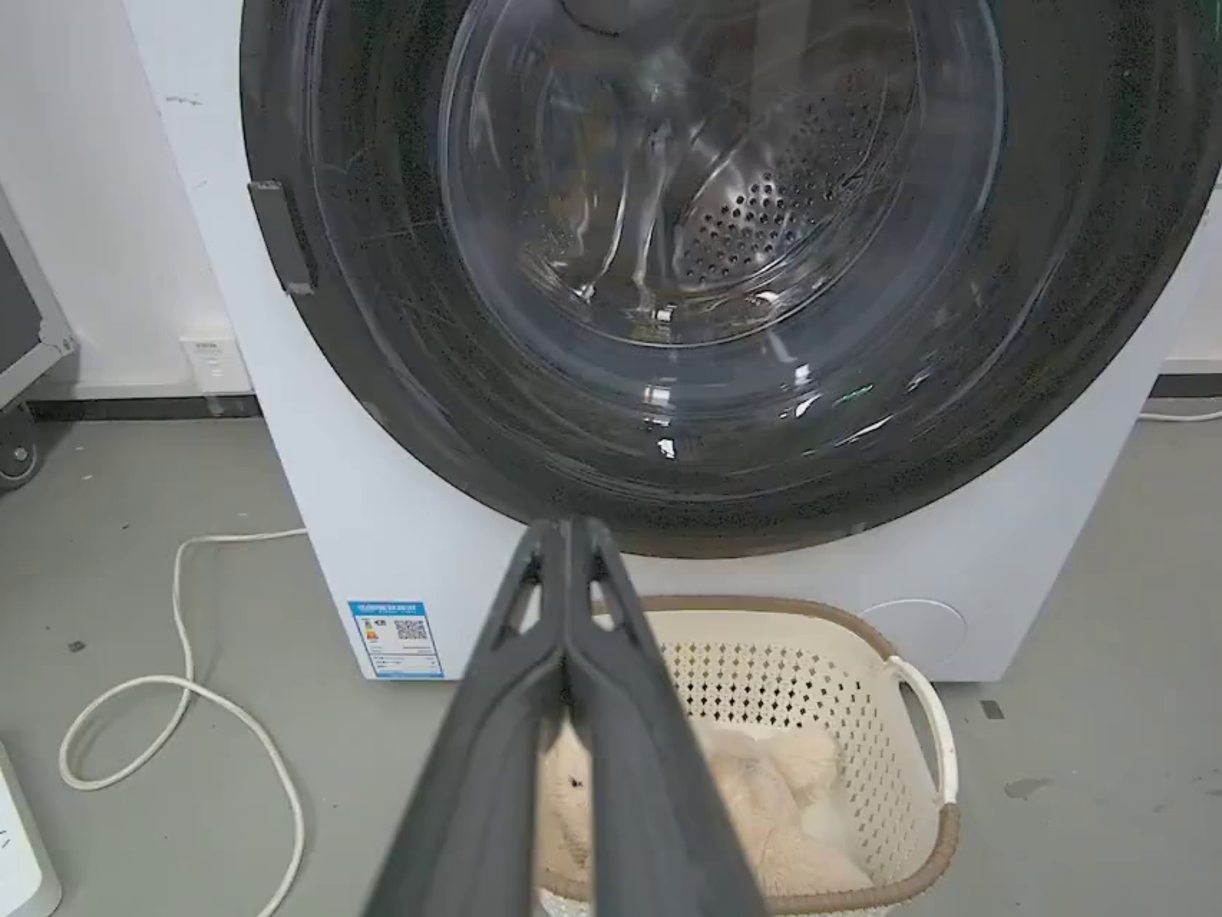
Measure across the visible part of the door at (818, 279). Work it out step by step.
Real size ≈ 47.4 cm
Opposite edges: (278, 279), (1169, 279)
Apparent size = 1169 − 278 = 891 px
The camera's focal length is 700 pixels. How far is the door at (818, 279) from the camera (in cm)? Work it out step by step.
Depth = focal length × real size / apparent size = 700 × 47.4 / 891 = 37.2 cm
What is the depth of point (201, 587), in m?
0.86
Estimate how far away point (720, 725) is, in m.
0.62
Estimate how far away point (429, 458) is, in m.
0.46
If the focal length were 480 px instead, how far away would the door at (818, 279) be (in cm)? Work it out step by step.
Depth = focal length × real size / apparent size = 480 × 47.4 / 891 = 25.5 cm
